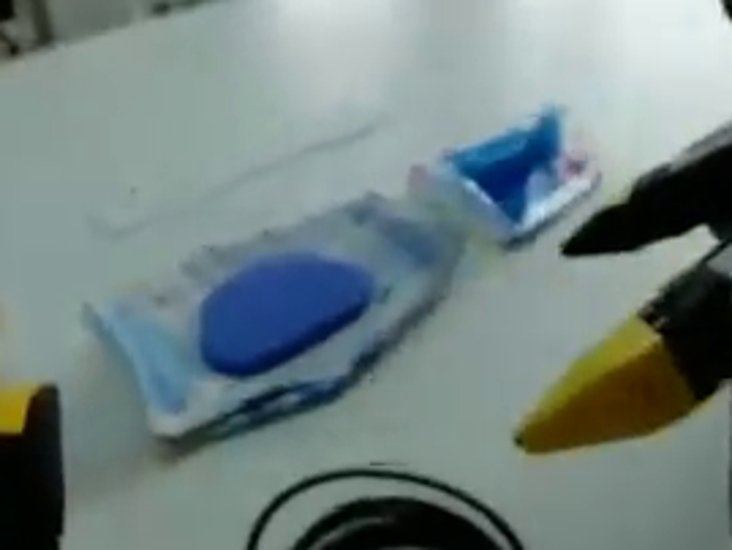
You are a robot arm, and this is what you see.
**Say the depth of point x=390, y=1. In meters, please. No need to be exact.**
0.89

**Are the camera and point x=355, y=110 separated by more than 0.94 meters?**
Nope

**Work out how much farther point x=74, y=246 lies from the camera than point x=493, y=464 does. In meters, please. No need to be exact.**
0.14

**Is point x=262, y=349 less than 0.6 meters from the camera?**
Yep

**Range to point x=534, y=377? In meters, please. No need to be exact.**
0.30

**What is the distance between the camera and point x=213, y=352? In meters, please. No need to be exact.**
0.31

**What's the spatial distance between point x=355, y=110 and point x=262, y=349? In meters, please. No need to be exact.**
0.32

